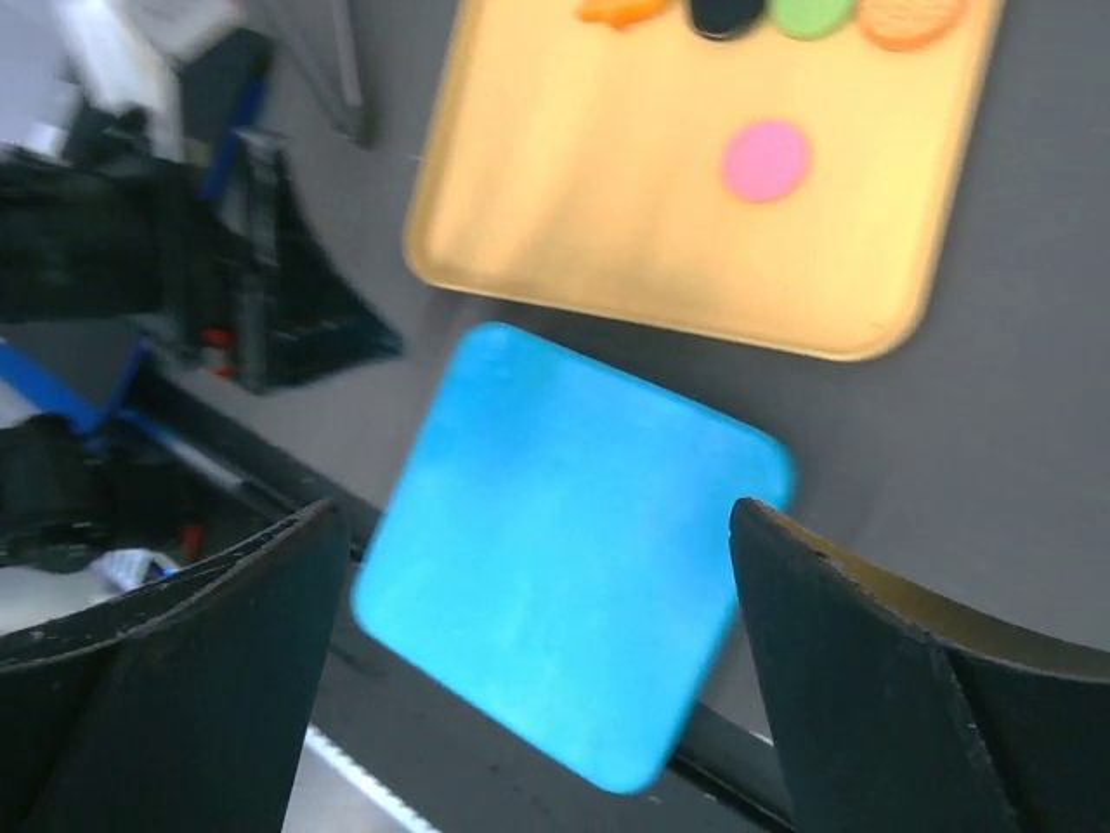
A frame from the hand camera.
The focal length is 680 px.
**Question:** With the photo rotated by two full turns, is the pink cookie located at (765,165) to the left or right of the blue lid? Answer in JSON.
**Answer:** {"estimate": "right"}

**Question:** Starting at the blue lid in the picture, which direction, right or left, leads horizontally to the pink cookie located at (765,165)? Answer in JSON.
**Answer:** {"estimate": "right"}

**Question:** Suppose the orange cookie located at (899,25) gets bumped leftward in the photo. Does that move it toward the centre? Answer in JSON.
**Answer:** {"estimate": "yes"}

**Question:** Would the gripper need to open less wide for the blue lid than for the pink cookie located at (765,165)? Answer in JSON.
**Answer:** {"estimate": "no"}

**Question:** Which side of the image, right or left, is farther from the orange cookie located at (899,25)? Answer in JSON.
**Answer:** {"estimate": "left"}

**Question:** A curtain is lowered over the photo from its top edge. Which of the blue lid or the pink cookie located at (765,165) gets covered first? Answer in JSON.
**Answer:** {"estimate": "the pink cookie"}

